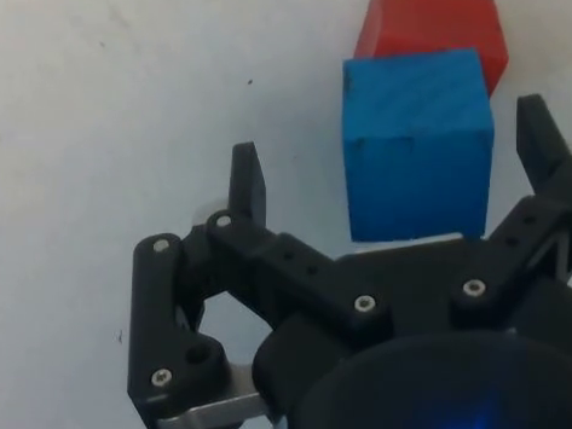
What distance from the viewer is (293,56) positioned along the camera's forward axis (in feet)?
1.093

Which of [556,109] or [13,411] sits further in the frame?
[13,411]

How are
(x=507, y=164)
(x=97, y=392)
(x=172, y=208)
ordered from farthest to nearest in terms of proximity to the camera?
(x=97, y=392) → (x=172, y=208) → (x=507, y=164)

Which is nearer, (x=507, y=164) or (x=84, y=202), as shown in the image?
(x=507, y=164)

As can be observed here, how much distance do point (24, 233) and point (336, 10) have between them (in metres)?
0.226

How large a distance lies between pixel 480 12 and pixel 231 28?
0.347ft

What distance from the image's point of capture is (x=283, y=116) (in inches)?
14.02

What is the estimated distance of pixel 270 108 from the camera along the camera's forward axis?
1.159 ft

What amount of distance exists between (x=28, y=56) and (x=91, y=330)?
0.208 m

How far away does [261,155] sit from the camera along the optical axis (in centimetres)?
37.3

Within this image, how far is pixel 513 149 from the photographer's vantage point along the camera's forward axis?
1.180 feet

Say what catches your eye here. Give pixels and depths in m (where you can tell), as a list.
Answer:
- blue cube (417, 135)
- red cube (432, 15): 0.284 m

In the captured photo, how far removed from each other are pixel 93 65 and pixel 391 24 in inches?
5.73

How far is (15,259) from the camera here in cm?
44.2

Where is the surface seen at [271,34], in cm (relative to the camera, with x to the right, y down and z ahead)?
(-0.6, -7.9, 32.6)

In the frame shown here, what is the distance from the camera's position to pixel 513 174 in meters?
0.371

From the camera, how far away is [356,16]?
31.8 cm

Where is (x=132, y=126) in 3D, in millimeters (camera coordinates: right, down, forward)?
(-76, -43, 367)
